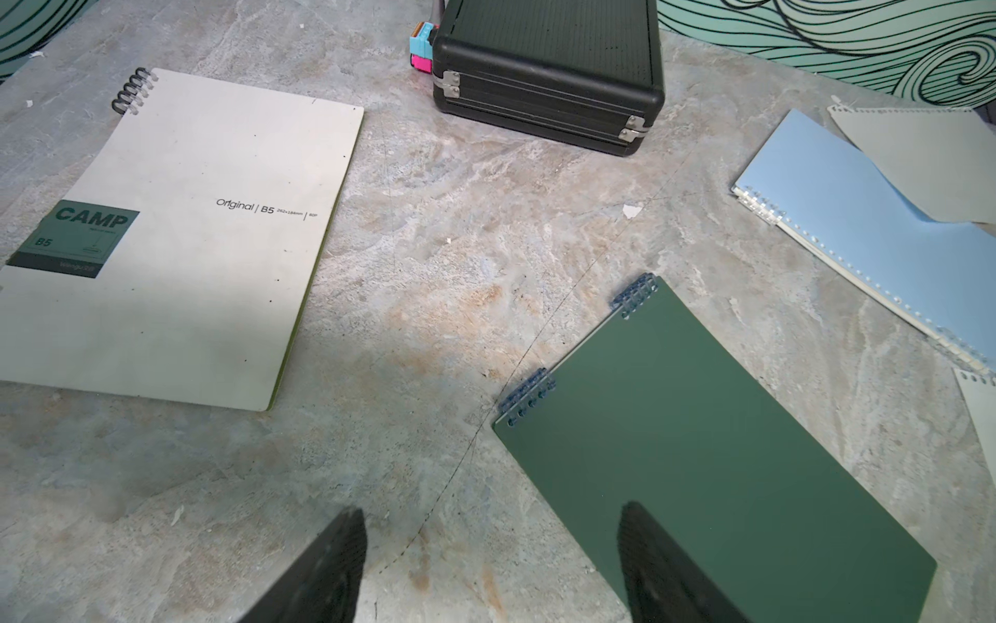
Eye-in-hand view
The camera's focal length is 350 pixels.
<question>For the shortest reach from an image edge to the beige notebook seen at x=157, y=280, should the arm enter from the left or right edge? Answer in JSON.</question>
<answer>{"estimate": "left"}</answer>
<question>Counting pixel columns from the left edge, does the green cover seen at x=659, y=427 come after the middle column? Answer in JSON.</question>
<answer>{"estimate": "yes"}</answer>
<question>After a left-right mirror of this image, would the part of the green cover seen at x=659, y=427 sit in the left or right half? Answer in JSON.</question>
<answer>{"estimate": "left"}</answer>
